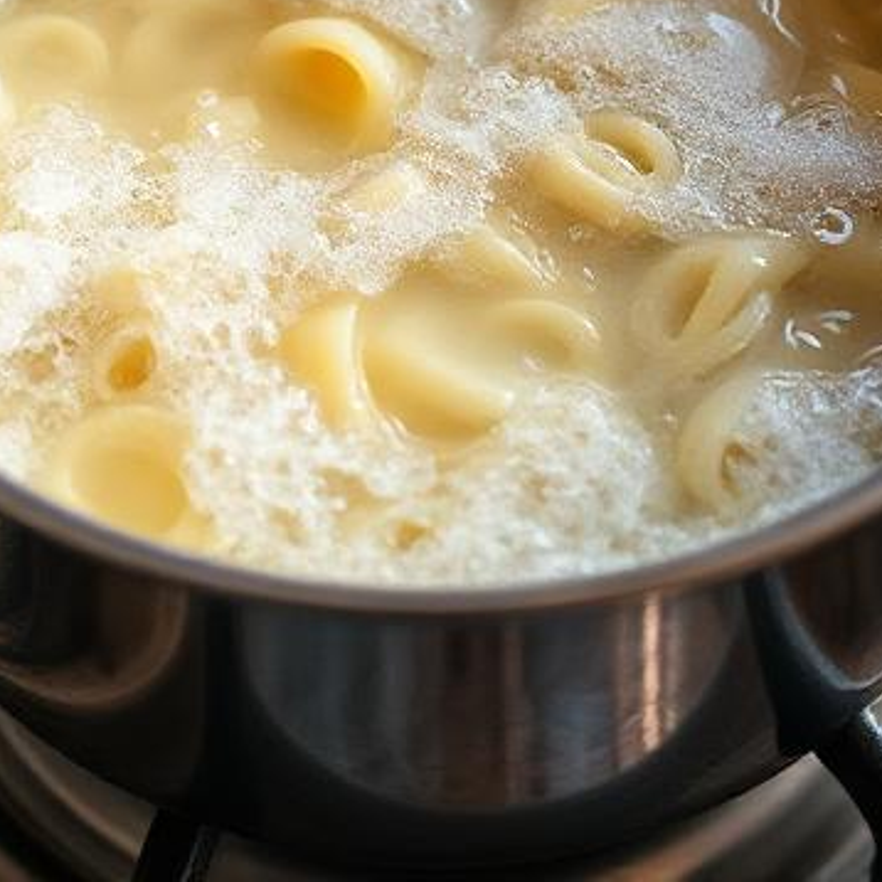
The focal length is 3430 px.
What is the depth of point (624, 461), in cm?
51.5
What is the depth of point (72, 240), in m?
0.546
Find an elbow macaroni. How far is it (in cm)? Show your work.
Position in the image: (710, 299)
Edge pixels: (646, 353), (789, 237)
Size in the image = sqrt((789 - 646)^2 + (353 - 237)^2) = 184 px
Real size ≈ 2.9 cm
Distance from the camera = focal length * real size / size in the image = 3430 * 2.9 / 184 = 54.1 cm
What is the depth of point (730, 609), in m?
0.452
